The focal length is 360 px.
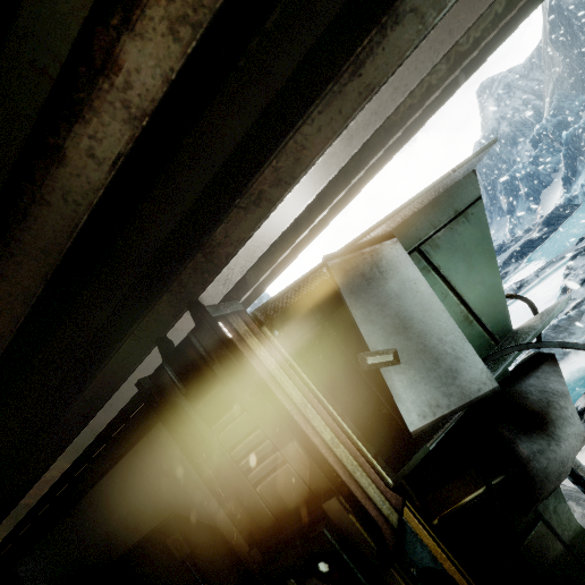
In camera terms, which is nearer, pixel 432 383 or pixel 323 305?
pixel 432 383

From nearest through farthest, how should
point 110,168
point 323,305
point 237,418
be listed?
point 110,168 → point 237,418 → point 323,305

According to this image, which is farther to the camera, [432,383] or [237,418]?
[432,383]

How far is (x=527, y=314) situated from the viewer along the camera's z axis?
15.5 m

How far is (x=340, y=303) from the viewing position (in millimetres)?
1361

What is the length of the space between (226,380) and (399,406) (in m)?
0.54

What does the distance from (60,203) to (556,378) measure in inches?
64.8

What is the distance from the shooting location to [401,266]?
4.06 feet

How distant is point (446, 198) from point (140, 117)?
4.32ft

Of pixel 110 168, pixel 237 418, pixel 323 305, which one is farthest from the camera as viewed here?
pixel 323 305

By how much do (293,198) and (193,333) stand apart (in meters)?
0.39

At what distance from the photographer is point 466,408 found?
110 centimetres

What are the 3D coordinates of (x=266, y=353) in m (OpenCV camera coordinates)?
(-0.06, 0.15, 0.86)

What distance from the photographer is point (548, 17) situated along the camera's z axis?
2095 inches

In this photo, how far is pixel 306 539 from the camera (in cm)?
70

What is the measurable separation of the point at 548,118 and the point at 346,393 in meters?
64.5

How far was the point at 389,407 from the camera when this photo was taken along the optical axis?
1239 mm

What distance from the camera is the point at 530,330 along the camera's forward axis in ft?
4.16

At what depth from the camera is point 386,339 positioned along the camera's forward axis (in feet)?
3.72

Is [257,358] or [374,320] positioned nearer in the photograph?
[257,358]

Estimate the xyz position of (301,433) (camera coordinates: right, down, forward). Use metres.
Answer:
(0.02, 0.30, 0.74)

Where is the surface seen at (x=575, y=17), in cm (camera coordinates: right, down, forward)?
(3719, -3589, 4919)

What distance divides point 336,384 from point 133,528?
84 cm
